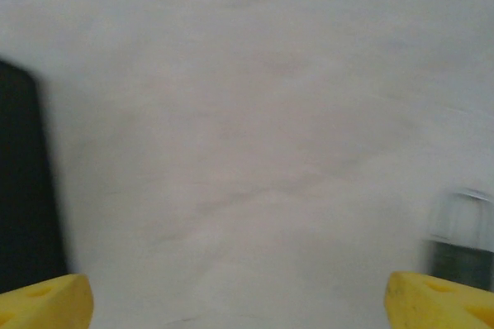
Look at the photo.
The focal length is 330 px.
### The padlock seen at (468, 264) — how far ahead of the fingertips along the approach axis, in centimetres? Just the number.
6.5

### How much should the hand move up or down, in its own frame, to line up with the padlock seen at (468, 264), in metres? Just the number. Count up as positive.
-0.050

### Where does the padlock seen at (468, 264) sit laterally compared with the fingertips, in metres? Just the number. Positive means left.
-0.125

